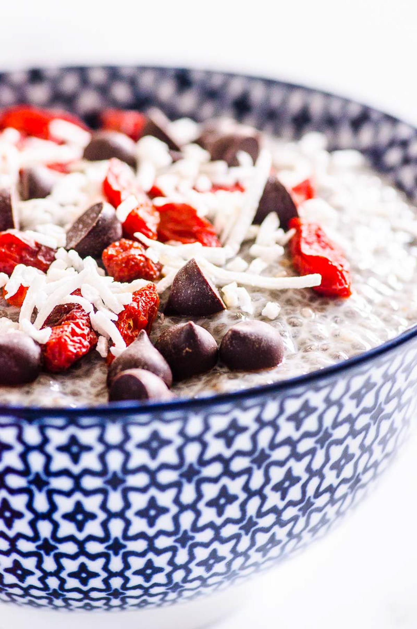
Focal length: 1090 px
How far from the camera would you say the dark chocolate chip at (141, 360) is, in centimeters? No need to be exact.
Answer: 16 centimeters.
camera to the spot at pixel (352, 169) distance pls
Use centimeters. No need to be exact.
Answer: Roughly 24 centimeters from the viewpoint.
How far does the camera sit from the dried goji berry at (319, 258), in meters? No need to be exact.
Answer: The dried goji berry at (319, 258) sits about 0.19 meters away.
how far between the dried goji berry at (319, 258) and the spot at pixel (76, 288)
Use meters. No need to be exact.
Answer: Around 0.04 meters, point to point.
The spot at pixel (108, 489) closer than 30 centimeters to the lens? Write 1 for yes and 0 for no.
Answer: 1
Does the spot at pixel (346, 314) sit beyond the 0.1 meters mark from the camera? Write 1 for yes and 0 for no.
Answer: 1
